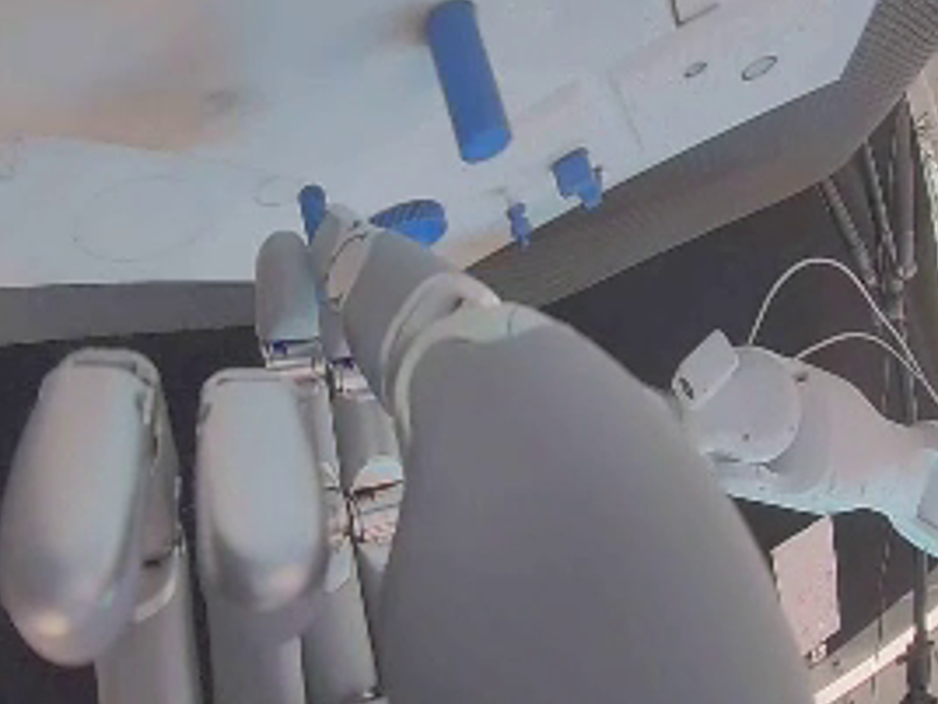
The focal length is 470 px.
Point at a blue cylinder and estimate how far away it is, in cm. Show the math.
Pixel: (456, 40)
Edges: (444, 1), (489, 156)
Size in pixels = √((489 − 444)² + (156 − 1)²) = 161 px
Real size ≈ 4.4 cm
Distance from the camera = focal length × real size / size in pixels = 470 × 4.4 / 161 = 12.8 cm
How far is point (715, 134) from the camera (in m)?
0.307
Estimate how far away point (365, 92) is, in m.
0.153
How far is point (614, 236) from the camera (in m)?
0.537
